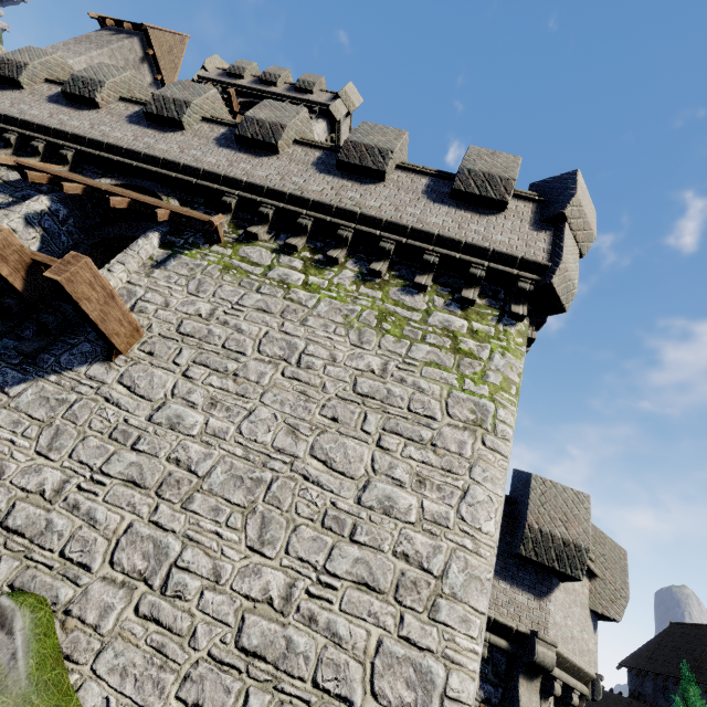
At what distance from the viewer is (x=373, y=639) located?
4.15m

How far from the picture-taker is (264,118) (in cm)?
951

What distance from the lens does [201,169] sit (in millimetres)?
8820

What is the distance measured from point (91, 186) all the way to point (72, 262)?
4745 mm

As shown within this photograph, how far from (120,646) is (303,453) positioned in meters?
2.94

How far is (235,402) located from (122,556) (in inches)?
95.5

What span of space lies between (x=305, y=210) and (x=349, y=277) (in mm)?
2101

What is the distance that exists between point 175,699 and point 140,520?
1.99 metres

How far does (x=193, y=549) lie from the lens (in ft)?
15.1

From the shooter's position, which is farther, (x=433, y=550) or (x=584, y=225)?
(x=584, y=225)

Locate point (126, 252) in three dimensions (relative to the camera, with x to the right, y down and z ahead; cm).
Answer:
(-478, -213, 745)

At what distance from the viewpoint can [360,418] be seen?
18.8 feet

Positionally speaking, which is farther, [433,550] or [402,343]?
[402,343]

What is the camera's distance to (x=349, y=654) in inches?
160

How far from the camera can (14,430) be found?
539 centimetres

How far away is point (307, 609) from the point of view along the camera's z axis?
4281 mm

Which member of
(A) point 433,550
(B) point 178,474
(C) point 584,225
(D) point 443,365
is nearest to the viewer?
(A) point 433,550

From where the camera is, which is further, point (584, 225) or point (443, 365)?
point (584, 225)

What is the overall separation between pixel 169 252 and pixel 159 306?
1615 millimetres

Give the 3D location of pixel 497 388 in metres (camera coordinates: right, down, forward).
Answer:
(2.52, 0.61, 6.18)

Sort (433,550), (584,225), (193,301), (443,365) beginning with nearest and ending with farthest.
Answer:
(433,550) < (443,365) < (193,301) < (584,225)

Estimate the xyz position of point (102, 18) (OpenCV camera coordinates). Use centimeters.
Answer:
(-1612, -2150, 2267)

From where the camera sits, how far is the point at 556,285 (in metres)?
7.09
